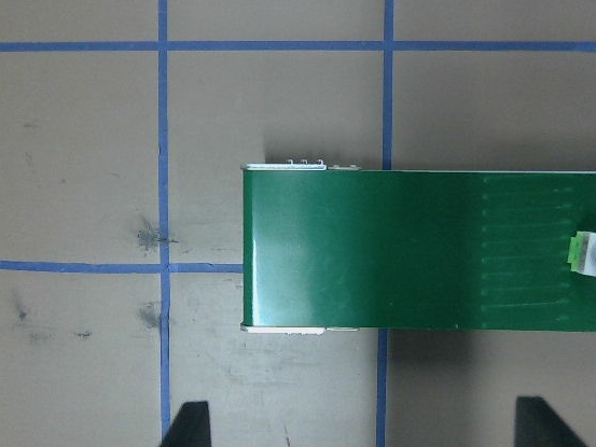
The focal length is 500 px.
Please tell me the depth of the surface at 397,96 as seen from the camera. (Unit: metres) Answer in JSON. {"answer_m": 0.526}
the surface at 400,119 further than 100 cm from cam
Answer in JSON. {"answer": false}
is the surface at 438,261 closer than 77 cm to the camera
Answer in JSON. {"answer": true}
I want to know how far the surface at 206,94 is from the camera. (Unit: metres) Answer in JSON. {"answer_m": 0.544}
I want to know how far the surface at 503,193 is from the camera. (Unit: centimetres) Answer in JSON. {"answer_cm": 45.3}
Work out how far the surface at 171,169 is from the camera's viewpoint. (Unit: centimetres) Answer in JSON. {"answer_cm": 55.2}
